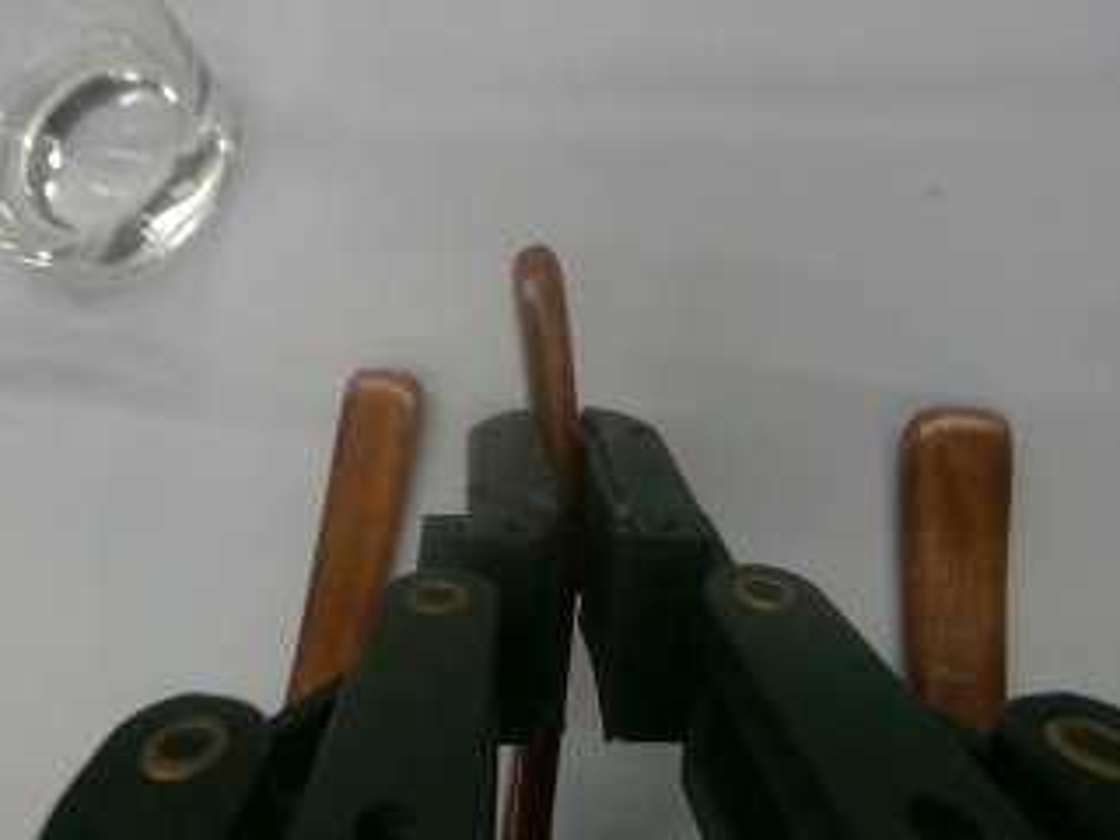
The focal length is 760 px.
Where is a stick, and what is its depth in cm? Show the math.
Pixel: (369, 453)
Edges: (321, 532), (390, 545)
Size in pixels = sqrt((390 - 321)^2 + (545 - 532)^2) = 70 px
Real size ≈ 1.4 cm
Distance from the camera = focal length * real size / size in pixels = 760 * 1.4 / 70 = 15.2 cm
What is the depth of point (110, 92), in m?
0.169
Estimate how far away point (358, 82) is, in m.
0.180
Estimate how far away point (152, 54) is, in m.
0.166
